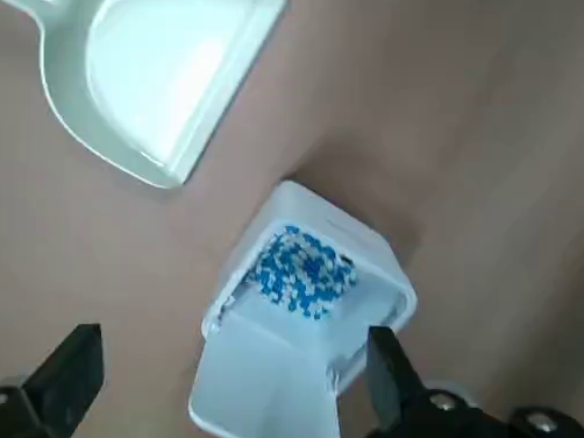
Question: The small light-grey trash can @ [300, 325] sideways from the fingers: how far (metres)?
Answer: Right: 0.047 metres.

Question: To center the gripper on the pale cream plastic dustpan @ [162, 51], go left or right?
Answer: Left.

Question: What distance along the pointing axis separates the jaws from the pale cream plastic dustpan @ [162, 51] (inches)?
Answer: Roughly 12.5 inches.

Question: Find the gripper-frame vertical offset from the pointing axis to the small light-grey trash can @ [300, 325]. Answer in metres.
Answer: Down: 0.150 metres.

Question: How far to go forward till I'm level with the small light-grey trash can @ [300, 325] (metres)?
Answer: Roughly 0.335 metres.

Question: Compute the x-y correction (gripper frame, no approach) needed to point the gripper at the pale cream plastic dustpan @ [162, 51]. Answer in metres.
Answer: Left: 0.097 metres / up: 0.146 metres.

